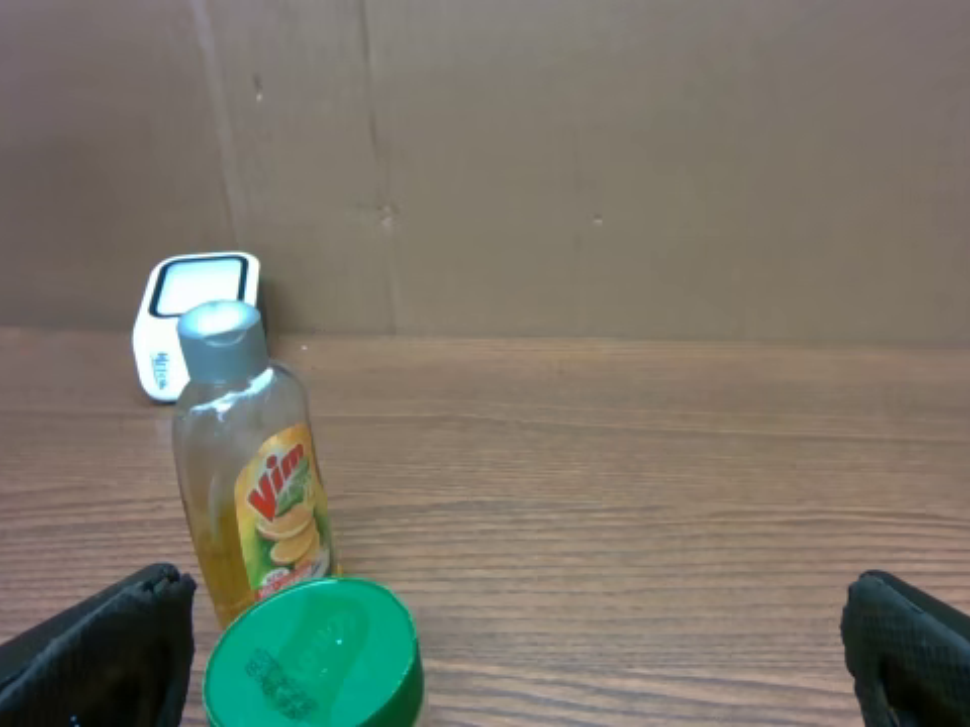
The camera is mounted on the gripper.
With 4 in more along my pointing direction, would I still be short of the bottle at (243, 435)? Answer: yes
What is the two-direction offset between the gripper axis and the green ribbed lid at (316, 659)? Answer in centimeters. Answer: 6.9 cm left, 10.1 cm down
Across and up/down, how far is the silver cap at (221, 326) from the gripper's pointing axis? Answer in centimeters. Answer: 12.1 cm left, 2.1 cm down
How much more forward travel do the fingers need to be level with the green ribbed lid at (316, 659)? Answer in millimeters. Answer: 76 mm
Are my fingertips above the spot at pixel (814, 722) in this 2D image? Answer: yes
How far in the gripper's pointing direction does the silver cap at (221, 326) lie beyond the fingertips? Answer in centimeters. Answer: 16.2 cm
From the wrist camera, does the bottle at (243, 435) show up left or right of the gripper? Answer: left
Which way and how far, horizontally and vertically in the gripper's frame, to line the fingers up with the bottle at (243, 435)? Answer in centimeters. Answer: 11.6 cm left, 6.5 cm down
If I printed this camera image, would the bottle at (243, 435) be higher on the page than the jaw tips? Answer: yes
